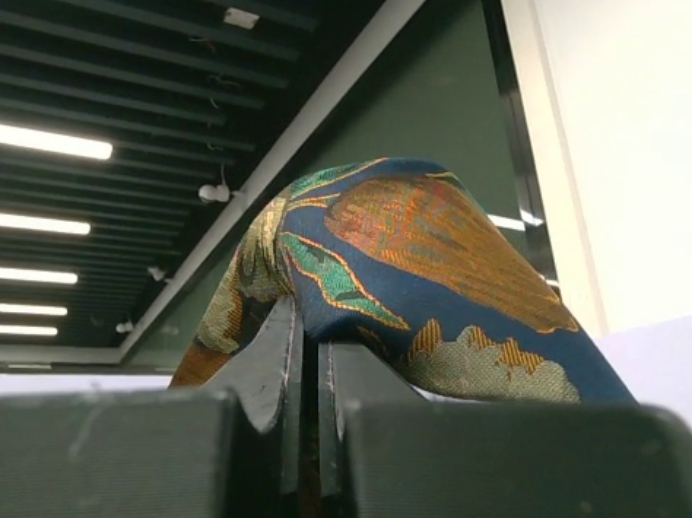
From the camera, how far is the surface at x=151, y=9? 1614 millimeters.
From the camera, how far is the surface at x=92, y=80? 1934 millimeters.
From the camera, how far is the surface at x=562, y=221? 979 millimeters.
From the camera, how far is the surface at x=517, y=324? 109 millimeters.
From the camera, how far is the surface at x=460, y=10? 1390 millimeters.
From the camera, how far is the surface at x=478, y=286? 113 millimeters.
